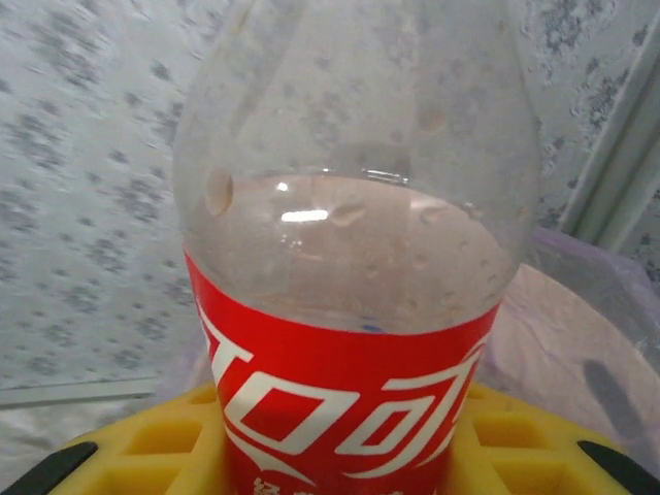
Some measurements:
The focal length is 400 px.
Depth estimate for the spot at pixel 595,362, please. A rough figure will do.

26 cm

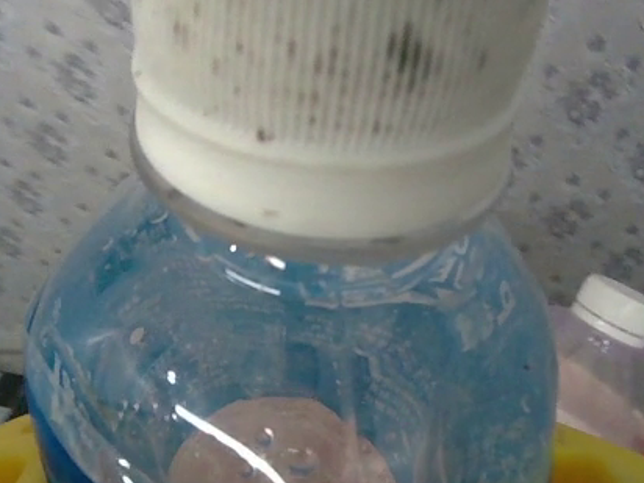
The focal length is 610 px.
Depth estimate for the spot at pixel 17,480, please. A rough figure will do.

7 cm

